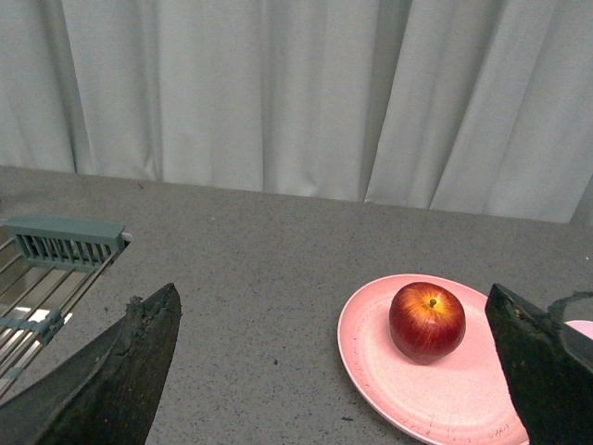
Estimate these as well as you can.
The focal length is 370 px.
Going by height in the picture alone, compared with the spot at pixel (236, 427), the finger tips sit higher.
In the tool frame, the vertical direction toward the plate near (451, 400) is down.
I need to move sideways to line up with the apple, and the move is 12.4 centimetres to the right.
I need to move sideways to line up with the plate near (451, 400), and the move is 14.9 centimetres to the right.
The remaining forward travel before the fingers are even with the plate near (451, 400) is 15.7 centimetres.
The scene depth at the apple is 37.5 centimetres.
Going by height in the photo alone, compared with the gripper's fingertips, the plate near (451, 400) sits lower.
